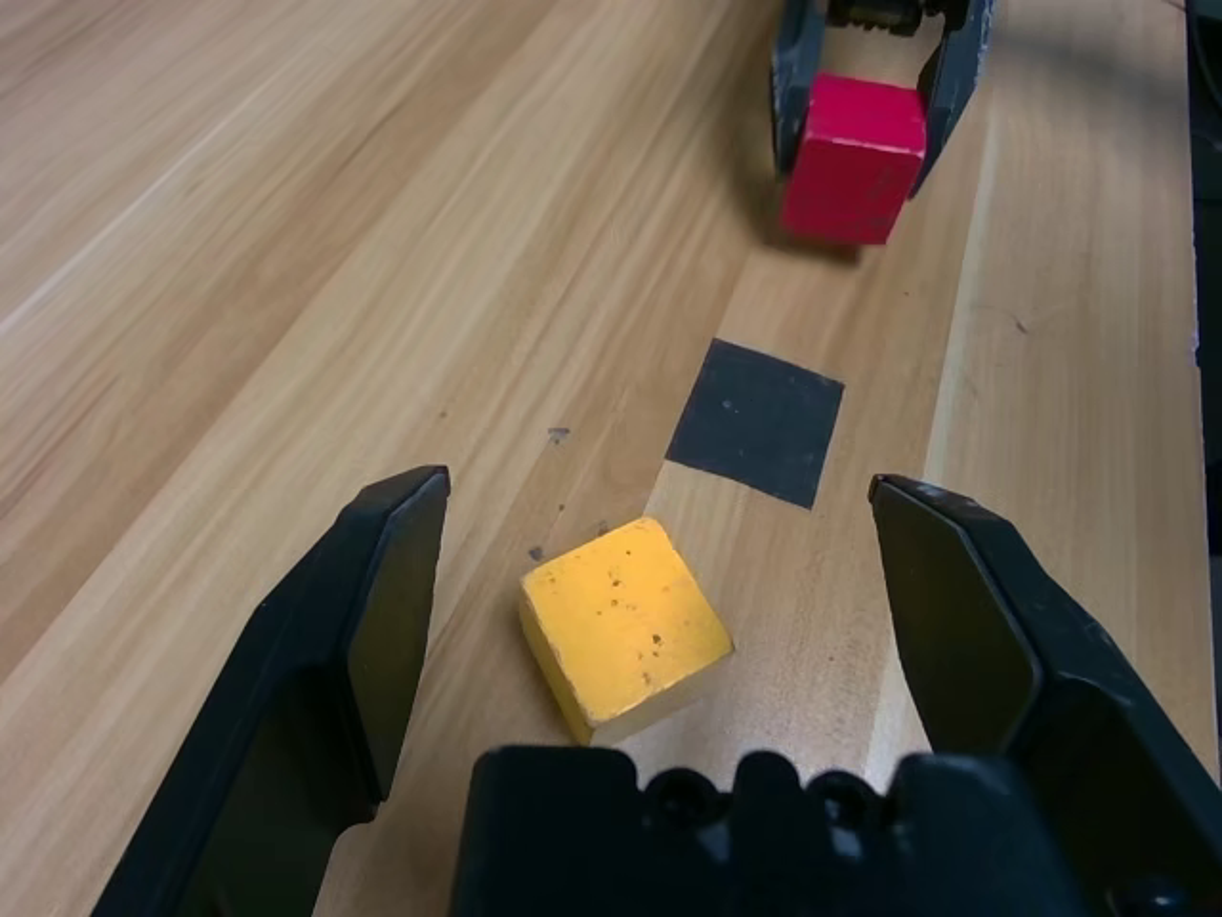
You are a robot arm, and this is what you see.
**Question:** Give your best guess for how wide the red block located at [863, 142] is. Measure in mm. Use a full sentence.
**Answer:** The physical width of the red block located at [863, 142] comes out to 42 mm.

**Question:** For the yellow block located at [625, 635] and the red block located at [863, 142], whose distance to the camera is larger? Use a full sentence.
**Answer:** Measured from the camera, the farther of the yellow block located at [625, 635] and the red block located at [863, 142] is the red block.

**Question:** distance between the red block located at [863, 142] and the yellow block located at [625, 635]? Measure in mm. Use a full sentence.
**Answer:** In the real scene, the red block located at [863, 142] and the yellow block located at [625, 635] are separated by 195 mm, point to point.

